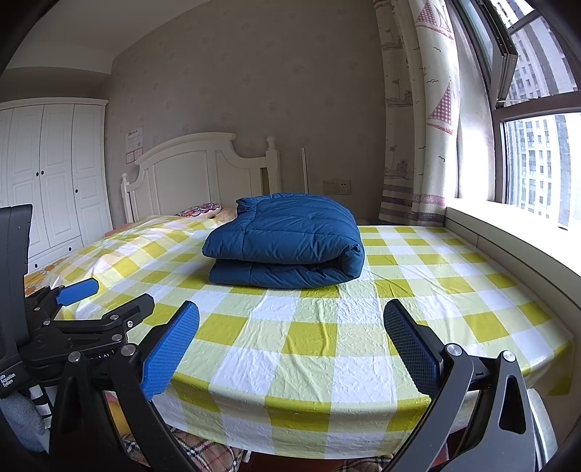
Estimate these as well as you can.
1. Compare the depth of the surface at (275,215) and the surface at (401,396); which is closer to the camera? Tell me briefly.
the surface at (401,396)
2. Find the distance between the surface at (446,348) and the surface at (401,396). Tell me briefly.
Just about 12.8 cm.
3. Would you say the surface at (305,297) lies more than 16 cm from where the camera is?
yes
4. Please give distance of the surface at (305,297) from the surface at (275,215). Answer in a sentence.
I'd say 15.0 cm.
